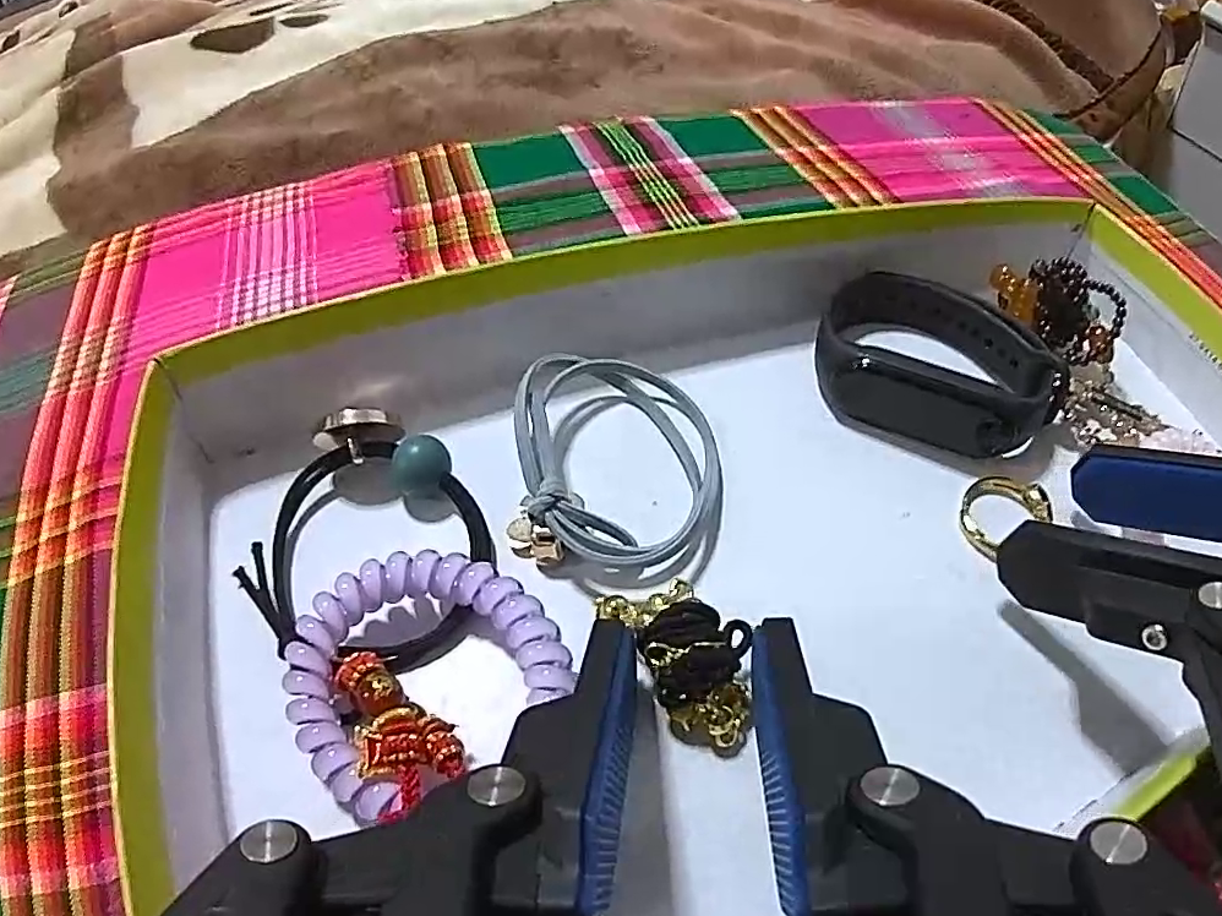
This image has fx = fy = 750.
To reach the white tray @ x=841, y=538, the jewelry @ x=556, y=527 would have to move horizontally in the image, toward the right.
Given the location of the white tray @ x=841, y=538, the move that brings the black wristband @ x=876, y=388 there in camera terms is 1.1 centimetres to the left, 3.3 centimetres down and 1.5 centimetres back.
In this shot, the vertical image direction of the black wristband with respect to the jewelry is up.
